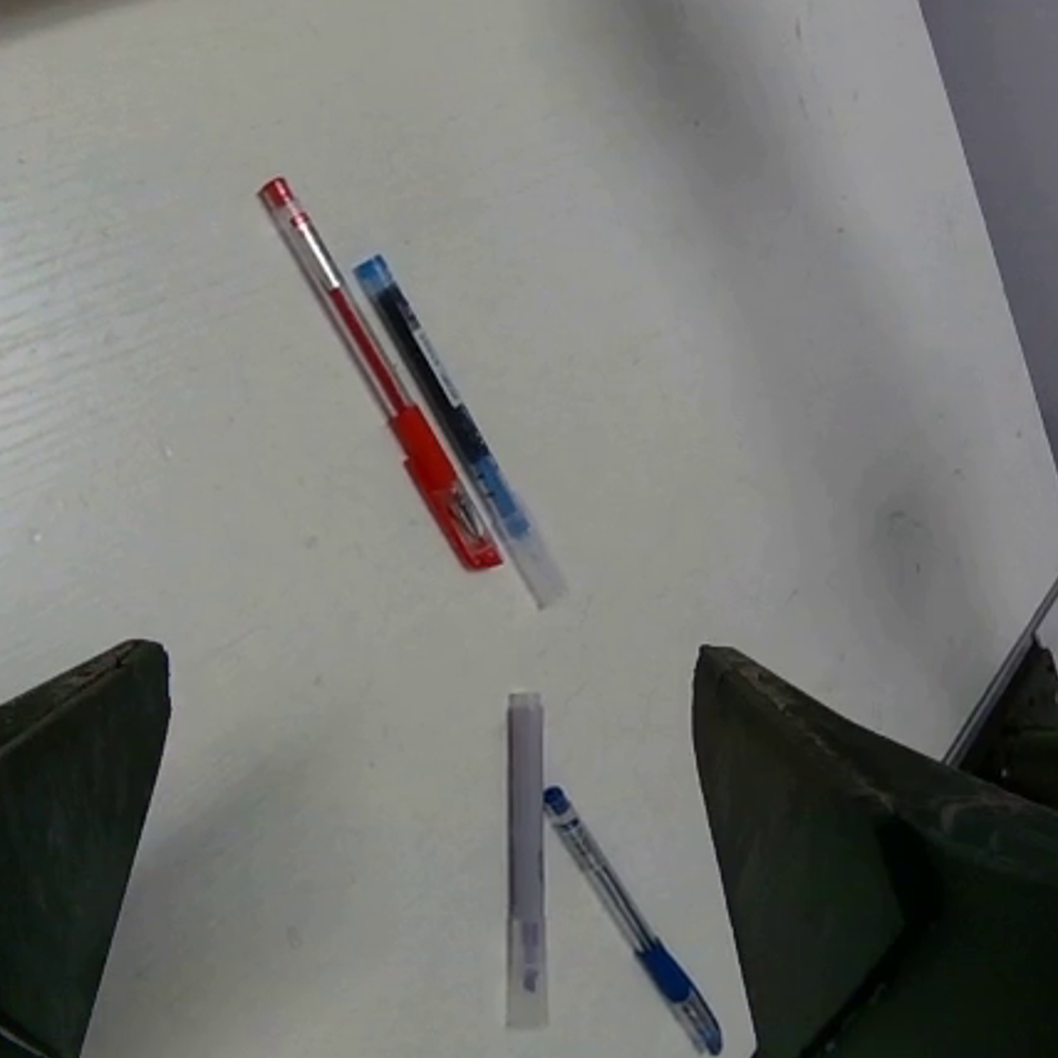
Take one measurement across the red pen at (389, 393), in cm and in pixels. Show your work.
Actual size ≈ 14.7 cm
Opposite edges: (274, 179), (483, 567)
Apparent size = √((483 - 274)² + (567 - 179)²) = 441 px
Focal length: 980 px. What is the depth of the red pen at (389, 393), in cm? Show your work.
Depth = focal length × actual size / apparent size = 980 × 14.7 / 441 = 32.7 cm
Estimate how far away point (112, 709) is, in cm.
12.9
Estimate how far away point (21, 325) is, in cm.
26.0
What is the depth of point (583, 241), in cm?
40.3
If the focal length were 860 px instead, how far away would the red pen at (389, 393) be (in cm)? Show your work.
Depth = focal length × actual size / apparent size = 860 × 14.7 / 441 = 28.7 cm
